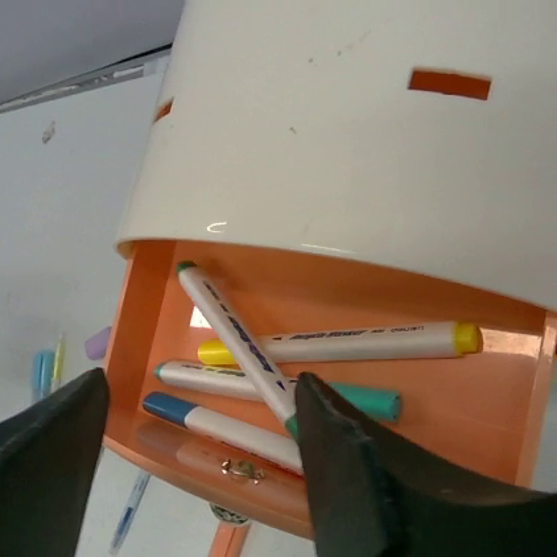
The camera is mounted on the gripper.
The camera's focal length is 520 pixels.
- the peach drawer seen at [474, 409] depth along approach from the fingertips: 1 centimetre.
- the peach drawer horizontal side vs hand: Right.
